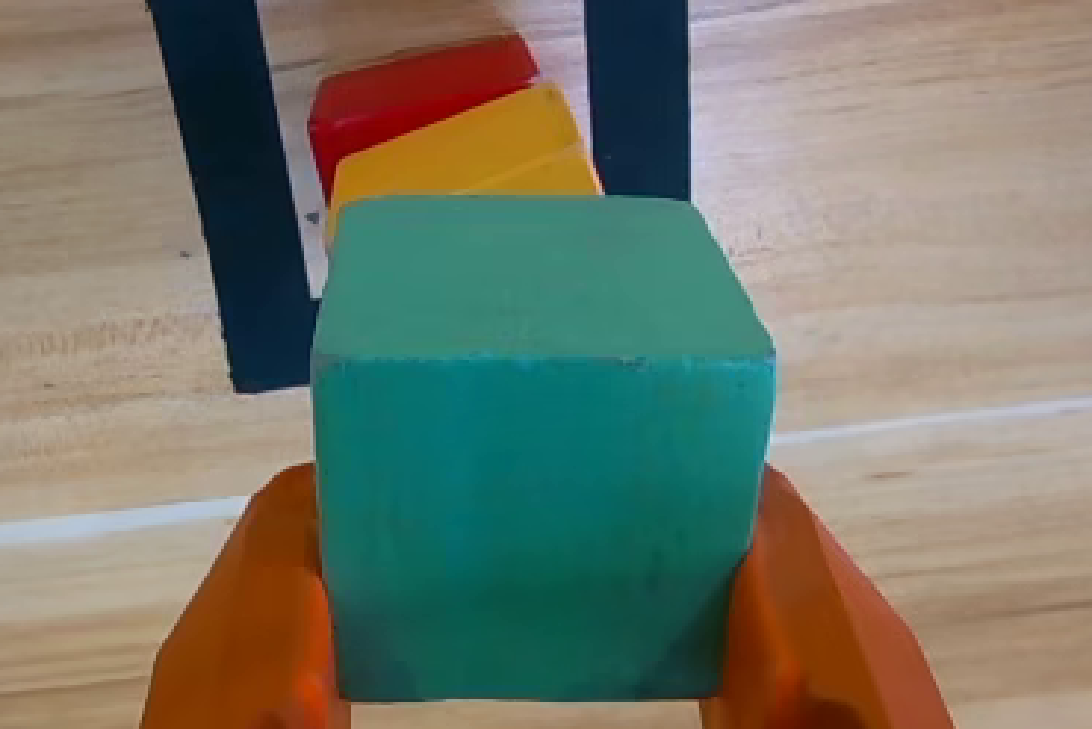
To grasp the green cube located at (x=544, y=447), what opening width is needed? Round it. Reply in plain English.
The width across the green cube located at (x=544, y=447) works out to 0.04 meters.

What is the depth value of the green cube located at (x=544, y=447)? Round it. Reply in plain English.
From where the picture was taken, the green cube located at (x=544, y=447) is about 0.10 meters away.

